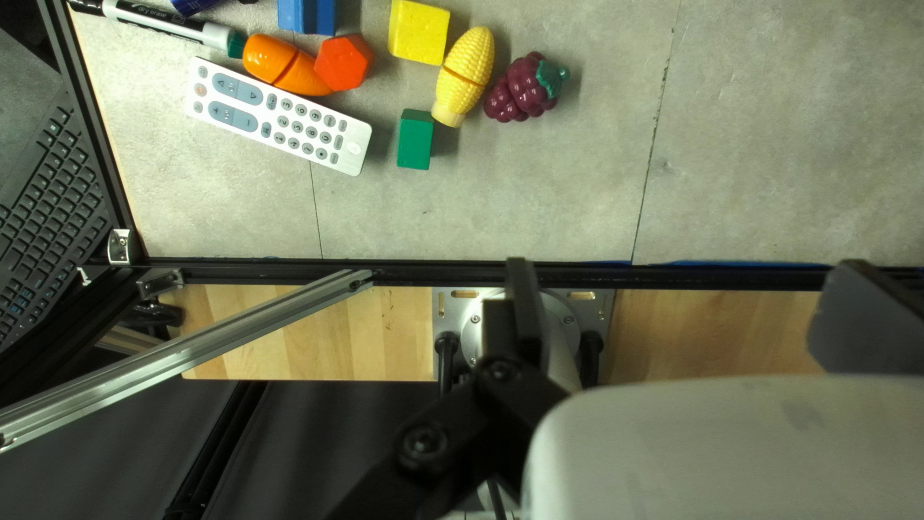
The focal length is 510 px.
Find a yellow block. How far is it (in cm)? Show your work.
Pixel: (418, 22)
Opposite edges: (389, 27), (446, 36)
Size in the image = √((446 − 389)² + (36 − 27)²) = 58 px
True size ≈ 4.4 cm
Distance from the camera = focal length × true size / size in the image = 510 × 4.4 / 58 = 38.7 cm
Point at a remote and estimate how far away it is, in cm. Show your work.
Pixel: (238, 103)
Opposite edges: (188, 84), (366, 151)
Size in the image = √((366 − 188)² + (151 − 84)²) = 190 px
True size ≈ 14.9 cm
Distance from the camera = focal length × true size / size in the image = 510 × 14.9 / 190 = 40.0 cm
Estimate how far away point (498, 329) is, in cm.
12.6
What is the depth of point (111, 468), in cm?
96.7
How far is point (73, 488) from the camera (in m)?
0.926
